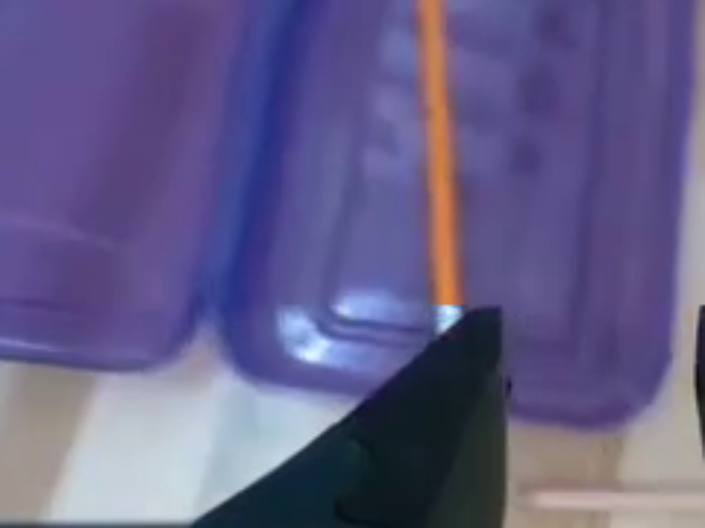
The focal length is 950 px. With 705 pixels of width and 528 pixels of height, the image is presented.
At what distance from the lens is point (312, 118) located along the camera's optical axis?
0.344 meters

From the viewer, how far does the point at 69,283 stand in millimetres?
346

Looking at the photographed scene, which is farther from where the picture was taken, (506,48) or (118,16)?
(118,16)

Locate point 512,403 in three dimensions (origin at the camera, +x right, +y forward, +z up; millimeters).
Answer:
(52, 308, -45)

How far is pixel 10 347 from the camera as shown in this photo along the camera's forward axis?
1.095ft

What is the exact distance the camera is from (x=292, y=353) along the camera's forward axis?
0.326 meters

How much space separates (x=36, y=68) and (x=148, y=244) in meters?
0.083

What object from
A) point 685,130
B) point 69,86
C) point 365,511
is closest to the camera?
point 365,511

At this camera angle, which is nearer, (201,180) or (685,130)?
(685,130)

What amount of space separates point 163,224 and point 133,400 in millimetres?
60

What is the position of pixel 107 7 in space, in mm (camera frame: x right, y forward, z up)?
(-90, 368, 96)

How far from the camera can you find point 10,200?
0.358 meters

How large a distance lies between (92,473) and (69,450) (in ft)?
0.037

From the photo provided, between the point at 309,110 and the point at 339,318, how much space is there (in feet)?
0.248

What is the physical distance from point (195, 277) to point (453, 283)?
8.7 cm

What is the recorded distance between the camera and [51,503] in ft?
1.093

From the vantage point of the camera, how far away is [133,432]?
33.4 centimetres

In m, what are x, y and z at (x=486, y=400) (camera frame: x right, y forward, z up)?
(0.012, 0.084, -0.012)

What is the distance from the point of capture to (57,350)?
0.331 metres

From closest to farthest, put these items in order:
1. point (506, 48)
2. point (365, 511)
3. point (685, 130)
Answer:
point (365, 511), point (685, 130), point (506, 48)

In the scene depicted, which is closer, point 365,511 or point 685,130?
point 365,511

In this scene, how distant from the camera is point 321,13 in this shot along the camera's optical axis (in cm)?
35.0

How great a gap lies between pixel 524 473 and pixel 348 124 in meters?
0.134
